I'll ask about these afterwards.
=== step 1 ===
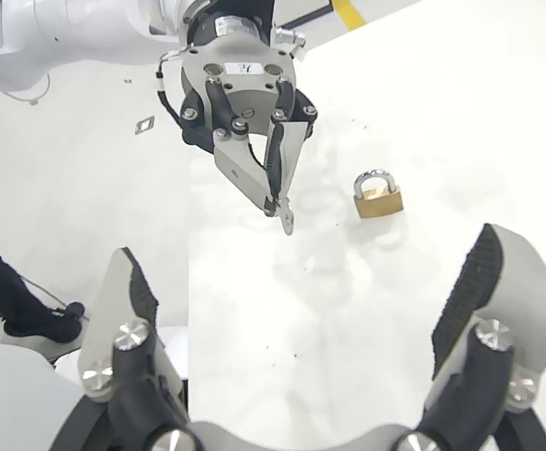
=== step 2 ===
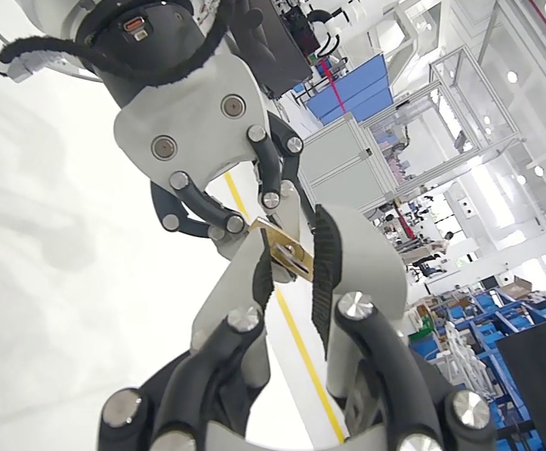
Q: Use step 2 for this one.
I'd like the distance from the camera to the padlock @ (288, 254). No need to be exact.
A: Roughly 162 millimeters
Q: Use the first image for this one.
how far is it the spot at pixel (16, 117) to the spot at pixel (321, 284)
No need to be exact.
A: Roughly 3915 millimeters
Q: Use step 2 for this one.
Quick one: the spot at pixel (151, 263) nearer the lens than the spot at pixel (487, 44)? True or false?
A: True
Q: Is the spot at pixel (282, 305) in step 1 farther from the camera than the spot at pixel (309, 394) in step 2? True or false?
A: False
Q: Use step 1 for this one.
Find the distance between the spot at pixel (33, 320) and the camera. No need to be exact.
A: Roughly 1164 millimeters
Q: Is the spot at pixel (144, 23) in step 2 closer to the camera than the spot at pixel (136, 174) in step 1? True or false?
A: True
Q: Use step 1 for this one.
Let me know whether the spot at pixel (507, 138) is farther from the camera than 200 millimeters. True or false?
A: True
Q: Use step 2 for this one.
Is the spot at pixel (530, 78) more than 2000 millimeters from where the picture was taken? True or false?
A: True
